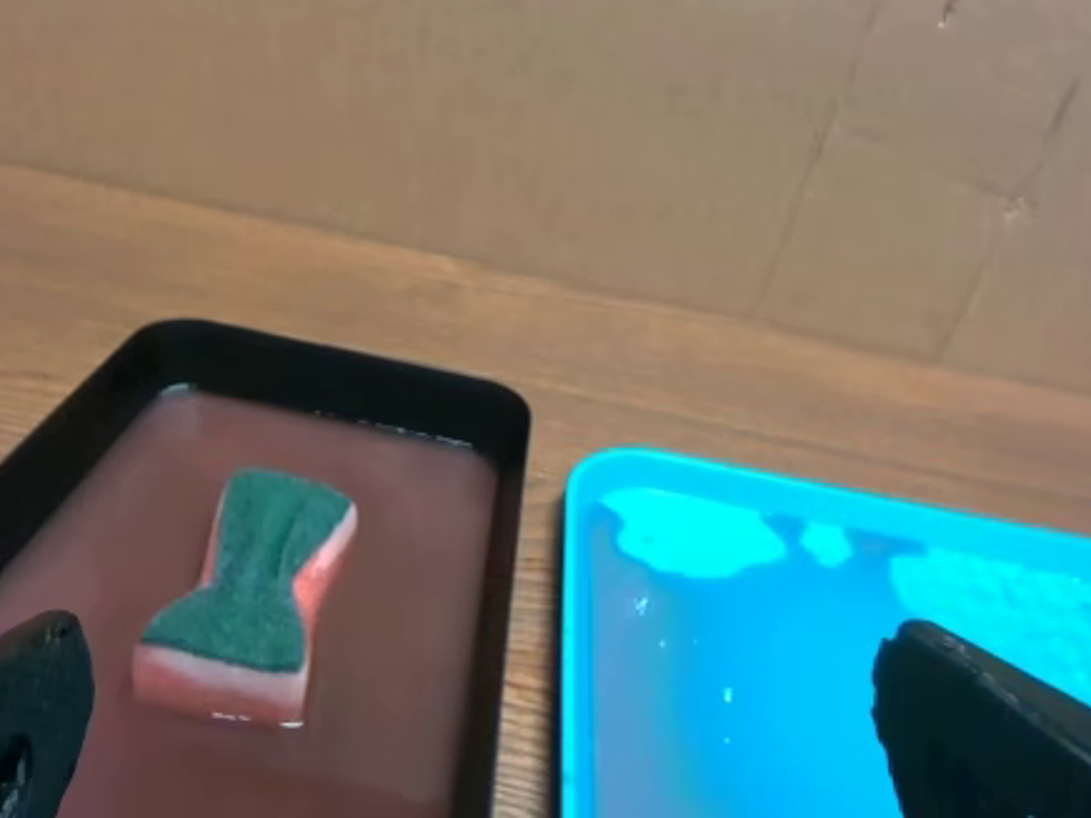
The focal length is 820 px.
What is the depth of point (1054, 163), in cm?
55.4
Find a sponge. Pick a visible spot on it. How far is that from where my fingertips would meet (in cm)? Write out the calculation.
Where the fingertips would meet: pixel (478, 658), depth ~ 9.5 cm
Sponge: pixel (223, 644), depth ~ 25.4 cm
Forward = object depth - fingertip depth = 25.4 - 9.5 = 15.9 cm
Right of the fingertips ~ -8.1 cm
Down from the fingertips ~ 5.2 cm
Total distance = sqrt(forward**2 + right**2 + down**2) = sqrt(15.9**2 + (-8.1)**2 + 5.2**2) = 18.6 cm
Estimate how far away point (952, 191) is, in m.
0.57
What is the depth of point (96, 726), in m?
0.25
